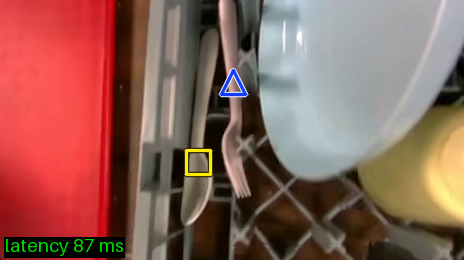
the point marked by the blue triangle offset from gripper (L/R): right by 4 cm
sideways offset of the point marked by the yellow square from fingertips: right by 1 cm
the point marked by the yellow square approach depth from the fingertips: 18 cm
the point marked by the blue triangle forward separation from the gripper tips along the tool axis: 22 cm
